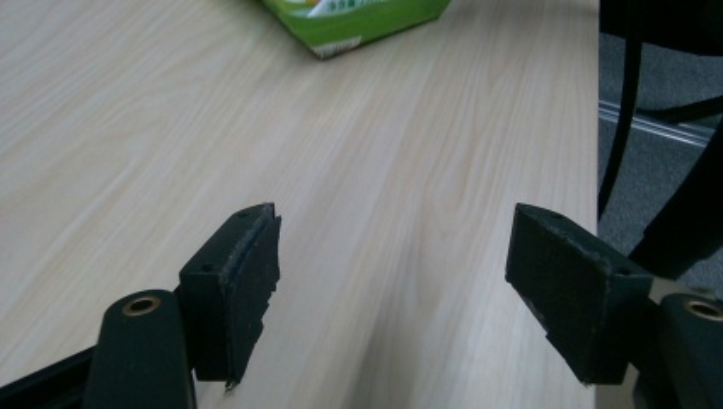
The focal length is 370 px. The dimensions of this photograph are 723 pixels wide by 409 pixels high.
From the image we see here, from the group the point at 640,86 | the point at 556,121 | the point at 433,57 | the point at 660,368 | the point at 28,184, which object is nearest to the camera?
the point at 660,368

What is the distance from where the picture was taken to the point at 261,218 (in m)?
0.090

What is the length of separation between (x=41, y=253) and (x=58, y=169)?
0.153 feet

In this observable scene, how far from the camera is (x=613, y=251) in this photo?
0.248ft

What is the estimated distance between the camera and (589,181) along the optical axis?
0.196 m

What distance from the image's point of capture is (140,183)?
0.180 metres

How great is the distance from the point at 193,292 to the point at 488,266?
0.435 feet

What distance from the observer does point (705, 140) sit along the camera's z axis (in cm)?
110.7

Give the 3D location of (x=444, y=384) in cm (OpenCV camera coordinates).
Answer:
(3.1, 6.8, 13.9)

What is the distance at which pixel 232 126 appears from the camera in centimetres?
20.3

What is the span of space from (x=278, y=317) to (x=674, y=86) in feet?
5.270

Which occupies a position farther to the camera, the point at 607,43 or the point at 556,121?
the point at 607,43

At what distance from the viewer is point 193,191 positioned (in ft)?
0.589

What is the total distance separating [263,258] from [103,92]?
0.195 metres

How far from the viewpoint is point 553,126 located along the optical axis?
21.7 cm

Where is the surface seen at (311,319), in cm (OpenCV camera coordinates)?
(-2.0, 4.6, 15.0)

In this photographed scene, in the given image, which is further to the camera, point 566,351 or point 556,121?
point 556,121

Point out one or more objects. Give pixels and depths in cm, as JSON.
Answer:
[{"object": "green bag", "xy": [358, 19], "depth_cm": 21.9}]
